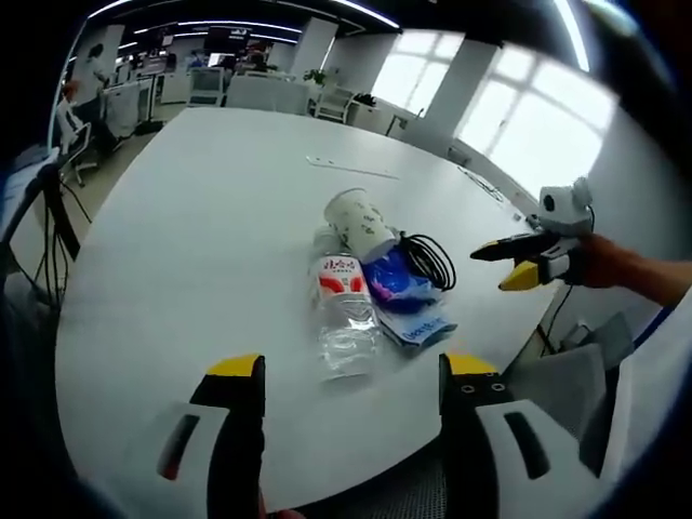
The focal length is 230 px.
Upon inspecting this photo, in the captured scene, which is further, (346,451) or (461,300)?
(461,300)

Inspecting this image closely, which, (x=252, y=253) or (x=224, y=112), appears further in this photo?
(x=224, y=112)

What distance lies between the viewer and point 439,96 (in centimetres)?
247.8

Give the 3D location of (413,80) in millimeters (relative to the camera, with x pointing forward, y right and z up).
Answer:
(2856, 1007, 2947)

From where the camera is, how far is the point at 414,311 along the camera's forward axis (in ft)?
0.939

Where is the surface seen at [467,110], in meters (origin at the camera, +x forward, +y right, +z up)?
(2.205, 1.466, 1.880)

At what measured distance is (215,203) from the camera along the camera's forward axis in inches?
11.86

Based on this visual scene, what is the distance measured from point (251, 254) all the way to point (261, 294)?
0.060 metres

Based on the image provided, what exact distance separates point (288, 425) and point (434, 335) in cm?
21.1

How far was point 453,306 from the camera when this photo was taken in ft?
1.098

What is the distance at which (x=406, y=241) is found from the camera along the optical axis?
35.2cm

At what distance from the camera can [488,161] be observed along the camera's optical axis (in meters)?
2.187

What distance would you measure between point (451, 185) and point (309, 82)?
295.4 cm

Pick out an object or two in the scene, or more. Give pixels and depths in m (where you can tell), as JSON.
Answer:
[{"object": "clear plastic water bottle", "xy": [344, 308]}, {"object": "paper cup", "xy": [361, 224], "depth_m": 0.263}]

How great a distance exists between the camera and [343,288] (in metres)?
0.208

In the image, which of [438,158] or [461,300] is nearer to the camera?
[461,300]

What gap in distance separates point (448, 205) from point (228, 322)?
682mm

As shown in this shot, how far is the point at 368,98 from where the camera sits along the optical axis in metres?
2.893
